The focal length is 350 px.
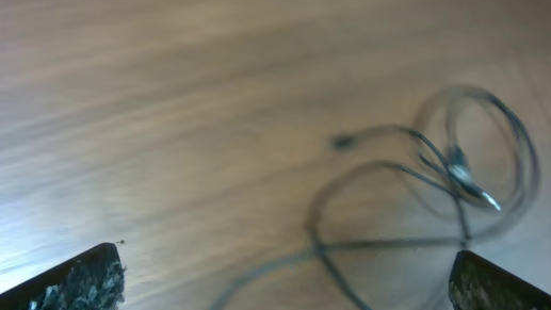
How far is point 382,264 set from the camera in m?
0.292

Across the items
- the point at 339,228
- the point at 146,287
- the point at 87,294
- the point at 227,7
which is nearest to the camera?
the point at 87,294

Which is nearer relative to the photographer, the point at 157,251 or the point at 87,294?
the point at 87,294

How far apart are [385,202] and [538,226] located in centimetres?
15.5

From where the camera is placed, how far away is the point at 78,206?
28.0 centimetres

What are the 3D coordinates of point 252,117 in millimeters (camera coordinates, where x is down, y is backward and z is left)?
(-34, -318, 21)

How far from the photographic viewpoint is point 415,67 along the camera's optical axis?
13.99 inches

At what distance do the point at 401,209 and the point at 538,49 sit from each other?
0.890 ft

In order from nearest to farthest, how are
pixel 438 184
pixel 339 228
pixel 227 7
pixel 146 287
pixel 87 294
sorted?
1. pixel 87 294
2. pixel 146 287
3. pixel 339 228
4. pixel 438 184
5. pixel 227 7

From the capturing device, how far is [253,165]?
30.5cm

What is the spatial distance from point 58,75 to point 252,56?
0.570 ft

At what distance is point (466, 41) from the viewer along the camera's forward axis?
37.4cm

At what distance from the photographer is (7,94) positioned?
30.0cm

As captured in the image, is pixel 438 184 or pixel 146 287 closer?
pixel 146 287

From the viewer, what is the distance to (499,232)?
12.27 inches

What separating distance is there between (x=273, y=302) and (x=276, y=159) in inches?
4.60

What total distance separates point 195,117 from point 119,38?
10.8 cm

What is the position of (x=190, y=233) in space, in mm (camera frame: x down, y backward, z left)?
(63, -283, 68)

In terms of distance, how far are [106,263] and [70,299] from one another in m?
0.014

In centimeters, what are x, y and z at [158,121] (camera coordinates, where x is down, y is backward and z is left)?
(-2.9, -30.7, 10.3)

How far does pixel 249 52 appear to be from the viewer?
1.110ft

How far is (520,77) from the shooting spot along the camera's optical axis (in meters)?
0.368

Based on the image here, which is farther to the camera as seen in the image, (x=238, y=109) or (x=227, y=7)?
(x=227, y=7)
